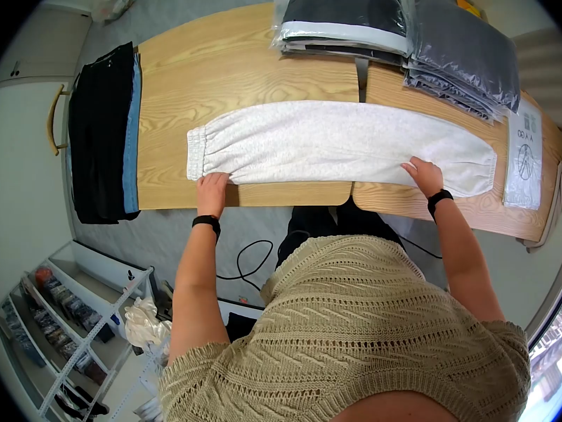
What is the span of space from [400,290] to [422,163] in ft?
1.163

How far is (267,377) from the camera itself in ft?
0.479

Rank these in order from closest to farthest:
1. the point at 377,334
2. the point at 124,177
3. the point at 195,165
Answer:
the point at 377,334 → the point at 195,165 → the point at 124,177

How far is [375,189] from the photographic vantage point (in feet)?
1.661

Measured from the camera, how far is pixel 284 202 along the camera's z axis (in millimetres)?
567

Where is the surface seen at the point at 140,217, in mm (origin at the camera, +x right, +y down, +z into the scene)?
(-1195, 45, 1559)

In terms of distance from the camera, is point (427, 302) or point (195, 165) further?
point (195, 165)

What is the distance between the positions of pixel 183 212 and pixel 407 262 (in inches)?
55.31

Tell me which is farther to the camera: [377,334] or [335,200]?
[335,200]

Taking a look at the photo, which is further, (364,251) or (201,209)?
(201,209)

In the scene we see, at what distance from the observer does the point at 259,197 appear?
569 millimetres

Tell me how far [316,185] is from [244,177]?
0.178 meters

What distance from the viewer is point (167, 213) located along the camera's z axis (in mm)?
1451

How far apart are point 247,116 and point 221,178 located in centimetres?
15.8

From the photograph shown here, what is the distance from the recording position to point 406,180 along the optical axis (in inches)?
18.65

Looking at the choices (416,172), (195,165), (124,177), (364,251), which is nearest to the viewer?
(364,251)

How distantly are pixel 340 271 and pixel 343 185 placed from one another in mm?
306

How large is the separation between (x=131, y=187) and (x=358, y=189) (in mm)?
705

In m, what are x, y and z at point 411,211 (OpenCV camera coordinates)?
(0.338, -0.002, 0.491)

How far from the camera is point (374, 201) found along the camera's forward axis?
51.4cm

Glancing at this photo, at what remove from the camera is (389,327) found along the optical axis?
16.6cm

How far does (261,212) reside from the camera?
1.393m

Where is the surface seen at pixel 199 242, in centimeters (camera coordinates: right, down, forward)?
(-16.0, 6.0, 40.2)
